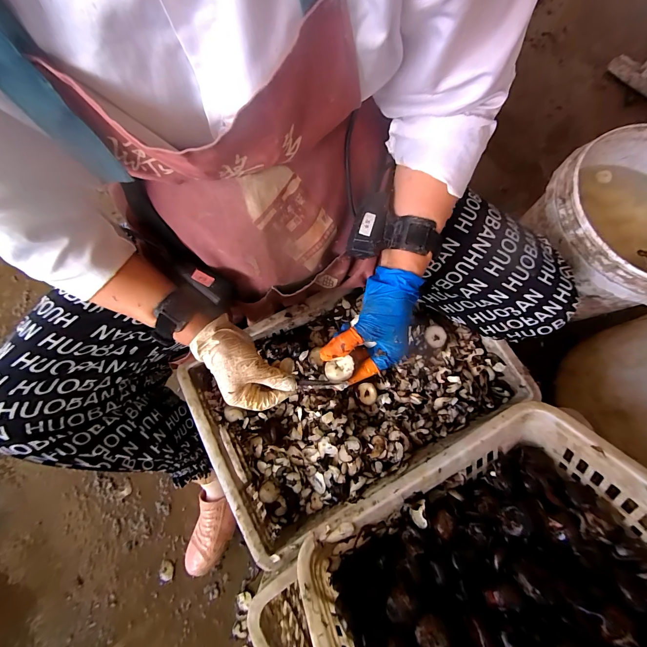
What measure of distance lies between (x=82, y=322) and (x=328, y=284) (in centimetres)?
31.7

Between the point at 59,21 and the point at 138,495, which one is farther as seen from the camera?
the point at 138,495

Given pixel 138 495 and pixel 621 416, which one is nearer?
pixel 621 416

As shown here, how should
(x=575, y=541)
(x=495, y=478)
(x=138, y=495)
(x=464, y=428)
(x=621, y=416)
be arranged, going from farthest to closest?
1. (x=138, y=495)
2. (x=621, y=416)
3. (x=464, y=428)
4. (x=495, y=478)
5. (x=575, y=541)

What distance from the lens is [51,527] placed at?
660 millimetres

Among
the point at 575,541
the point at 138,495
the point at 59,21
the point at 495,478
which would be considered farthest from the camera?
the point at 138,495

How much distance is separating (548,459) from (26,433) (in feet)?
2.123

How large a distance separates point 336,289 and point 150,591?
721 mm

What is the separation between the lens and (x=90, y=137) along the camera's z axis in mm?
196

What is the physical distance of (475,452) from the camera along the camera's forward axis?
370mm

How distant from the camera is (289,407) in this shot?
0.514 metres

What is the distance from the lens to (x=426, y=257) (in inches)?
12.76

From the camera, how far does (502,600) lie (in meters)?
0.313

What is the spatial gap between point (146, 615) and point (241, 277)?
73.7cm

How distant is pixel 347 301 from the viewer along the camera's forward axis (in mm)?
524

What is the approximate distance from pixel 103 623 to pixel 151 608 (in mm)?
101

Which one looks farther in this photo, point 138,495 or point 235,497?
point 138,495

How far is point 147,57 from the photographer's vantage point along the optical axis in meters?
0.169

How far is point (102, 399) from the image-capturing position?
15.88 inches

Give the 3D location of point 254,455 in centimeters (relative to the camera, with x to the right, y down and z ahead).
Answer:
(-11.6, 22.3, 51.9)

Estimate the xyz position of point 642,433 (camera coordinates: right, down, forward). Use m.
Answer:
(0.512, 0.176, 0.494)

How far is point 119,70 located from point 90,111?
0.126 feet

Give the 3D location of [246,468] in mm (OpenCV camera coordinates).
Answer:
(-124, 235, 498)
